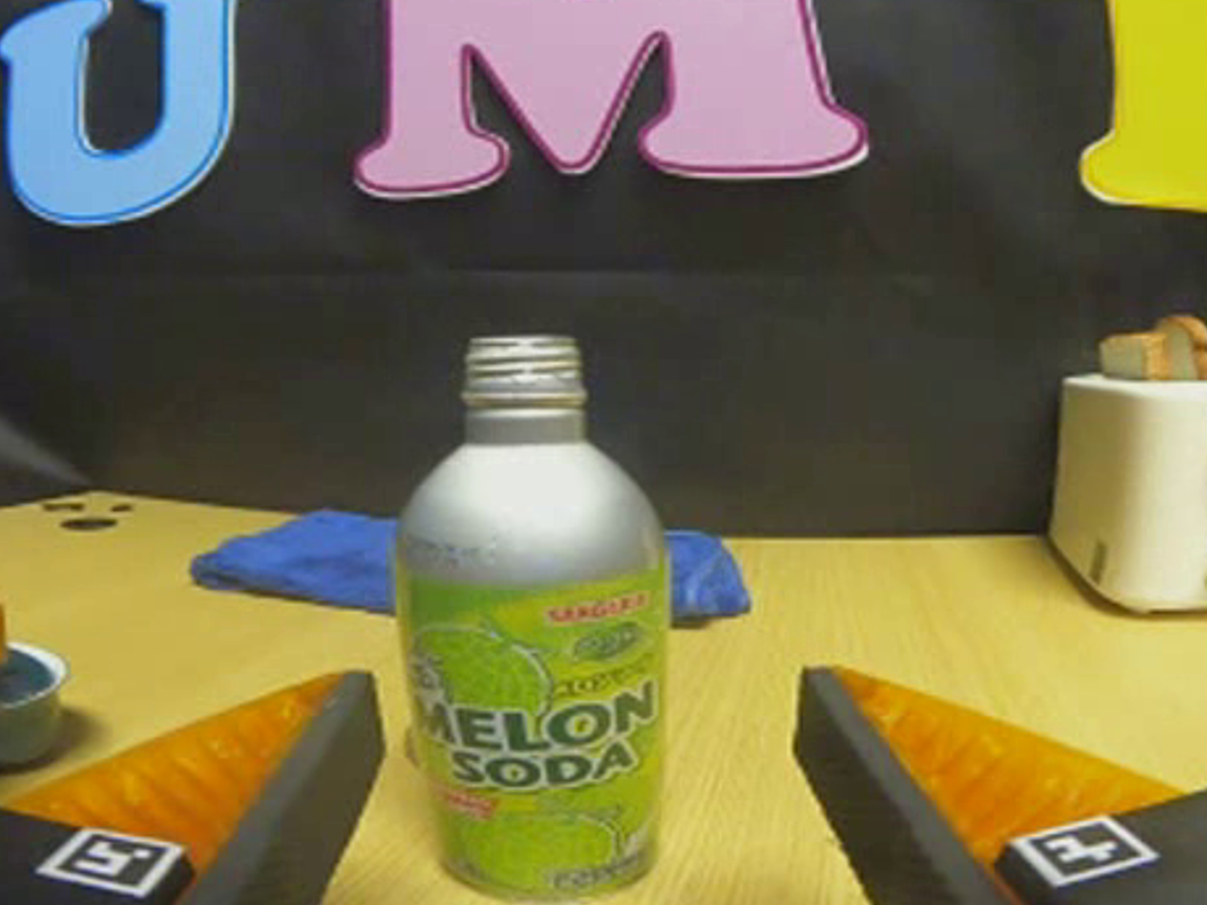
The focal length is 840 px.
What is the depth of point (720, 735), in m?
0.30
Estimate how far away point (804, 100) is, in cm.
56.7
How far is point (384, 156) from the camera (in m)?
0.62
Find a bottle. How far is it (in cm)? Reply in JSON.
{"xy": [533, 546], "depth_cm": 19.0}
